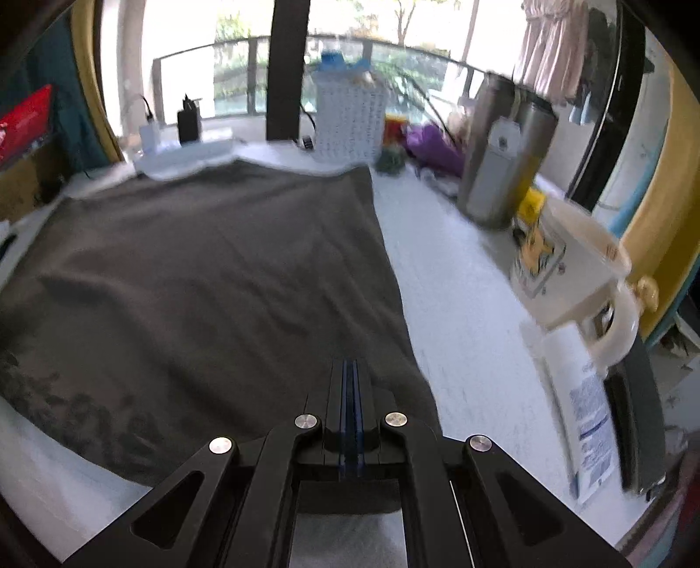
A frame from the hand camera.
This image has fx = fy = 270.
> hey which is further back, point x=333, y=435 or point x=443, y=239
point x=443, y=239
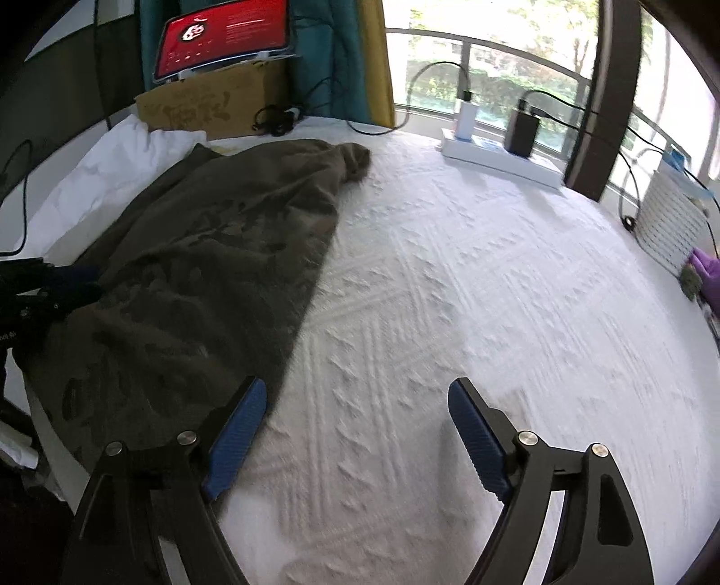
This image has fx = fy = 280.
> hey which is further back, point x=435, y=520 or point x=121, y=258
point x=121, y=258
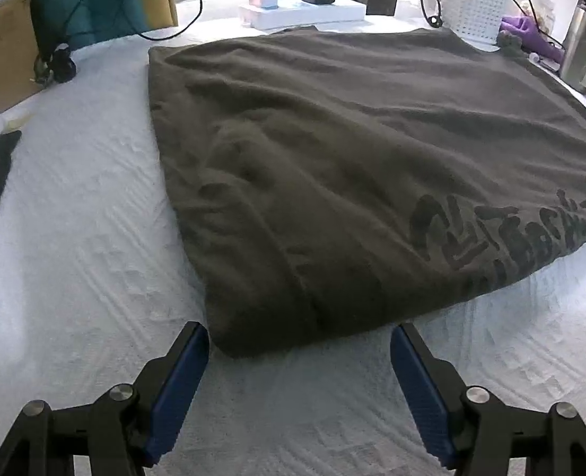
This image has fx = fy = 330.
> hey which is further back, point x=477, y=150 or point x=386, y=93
point x=386, y=93
